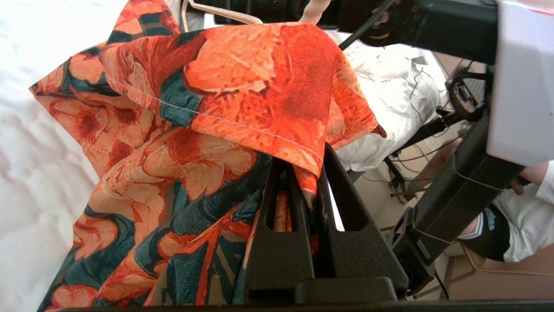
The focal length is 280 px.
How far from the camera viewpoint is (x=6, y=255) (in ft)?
1.007

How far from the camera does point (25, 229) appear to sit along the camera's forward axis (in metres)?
0.323

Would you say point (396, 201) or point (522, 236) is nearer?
point (522, 236)

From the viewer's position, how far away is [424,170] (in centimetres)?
164.8

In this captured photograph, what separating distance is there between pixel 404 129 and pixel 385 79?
0.215m

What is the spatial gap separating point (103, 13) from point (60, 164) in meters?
0.293

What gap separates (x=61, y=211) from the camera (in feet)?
1.144

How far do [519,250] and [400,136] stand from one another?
727 mm

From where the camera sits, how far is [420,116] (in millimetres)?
1190

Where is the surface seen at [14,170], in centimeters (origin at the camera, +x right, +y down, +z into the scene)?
(-31.9, 1.2, 33.8)

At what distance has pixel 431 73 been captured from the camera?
4.557ft

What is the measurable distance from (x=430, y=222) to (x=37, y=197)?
51.0 cm

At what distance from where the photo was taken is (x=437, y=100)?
1.287m

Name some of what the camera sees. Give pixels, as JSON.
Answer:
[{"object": "shirt", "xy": [243, 86]}]

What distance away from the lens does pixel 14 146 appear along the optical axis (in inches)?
13.65

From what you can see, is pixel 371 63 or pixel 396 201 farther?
pixel 396 201

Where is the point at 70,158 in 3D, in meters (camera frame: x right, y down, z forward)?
(-0.280, -0.002, 0.376)

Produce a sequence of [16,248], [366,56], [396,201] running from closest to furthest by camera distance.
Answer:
1. [16,248]
2. [366,56]
3. [396,201]
